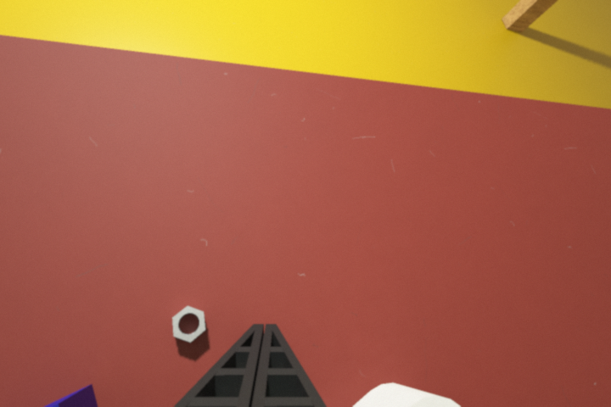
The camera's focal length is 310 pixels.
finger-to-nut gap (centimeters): 3.9
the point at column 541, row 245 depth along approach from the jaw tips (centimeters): 7.9
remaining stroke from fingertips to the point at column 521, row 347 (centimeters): 3.8
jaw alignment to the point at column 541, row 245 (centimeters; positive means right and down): [19.3, -2.2]
